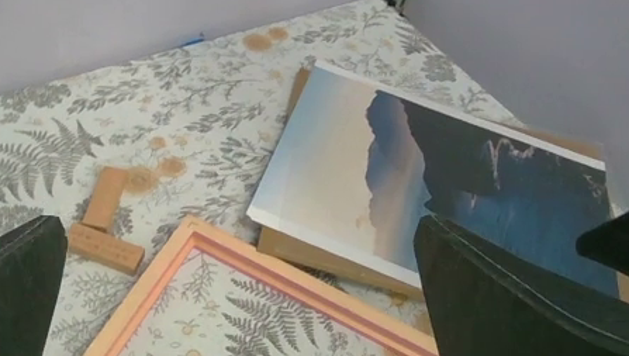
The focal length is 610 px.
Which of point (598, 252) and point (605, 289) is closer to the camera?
point (598, 252)

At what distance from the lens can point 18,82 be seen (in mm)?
662

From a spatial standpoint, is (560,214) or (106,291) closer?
(106,291)

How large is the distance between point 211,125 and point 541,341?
63.6 cm

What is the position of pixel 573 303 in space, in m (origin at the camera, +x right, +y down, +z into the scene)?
(0.037, 0.018, 0.093)

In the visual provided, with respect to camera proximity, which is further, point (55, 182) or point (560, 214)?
point (560, 214)

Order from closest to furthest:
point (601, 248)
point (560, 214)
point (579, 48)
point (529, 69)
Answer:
point (601, 248) < point (560, 214) < point (579, 48) < point (529, 69)

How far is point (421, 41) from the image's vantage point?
0.91 meters

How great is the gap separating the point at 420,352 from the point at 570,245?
24.3 cm

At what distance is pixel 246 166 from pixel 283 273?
145 millimetres

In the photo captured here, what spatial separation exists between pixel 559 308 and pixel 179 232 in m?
0.51

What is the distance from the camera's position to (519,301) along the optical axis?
0.322 feet

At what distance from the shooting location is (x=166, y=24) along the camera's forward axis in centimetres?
74.3

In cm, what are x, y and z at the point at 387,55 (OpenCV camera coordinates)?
(10.1, -17.5, 86.9)

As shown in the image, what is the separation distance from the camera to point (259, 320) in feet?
1.84

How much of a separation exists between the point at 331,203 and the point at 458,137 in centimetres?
21.8

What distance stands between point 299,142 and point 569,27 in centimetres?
39.7

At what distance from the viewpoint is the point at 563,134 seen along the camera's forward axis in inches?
34.60

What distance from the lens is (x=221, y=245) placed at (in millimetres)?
584

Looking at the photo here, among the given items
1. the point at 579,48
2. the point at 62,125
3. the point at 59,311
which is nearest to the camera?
the point at 59,311

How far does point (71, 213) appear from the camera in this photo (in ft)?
1.91

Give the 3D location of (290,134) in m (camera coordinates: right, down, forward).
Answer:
(-0.030, -0.052, 0.717)

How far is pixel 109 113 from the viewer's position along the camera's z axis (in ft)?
2.22
